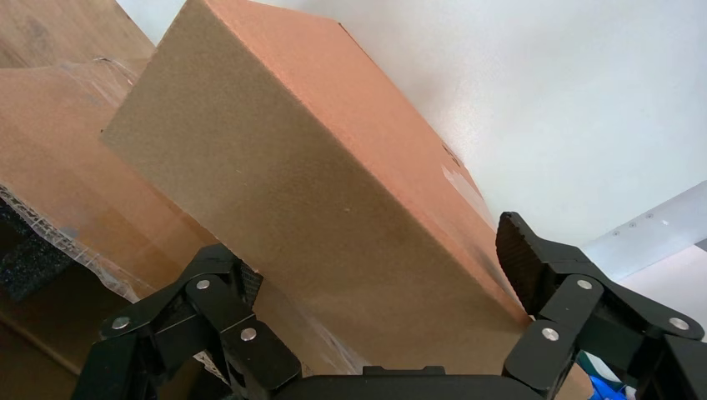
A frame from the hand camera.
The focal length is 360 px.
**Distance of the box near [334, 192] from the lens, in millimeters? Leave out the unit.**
104

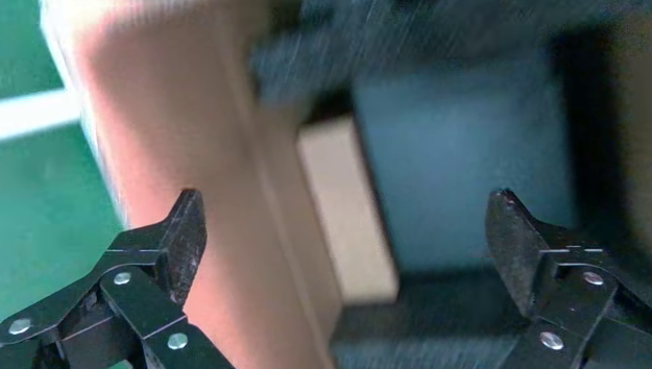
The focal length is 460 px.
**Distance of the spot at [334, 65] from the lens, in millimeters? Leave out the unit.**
329

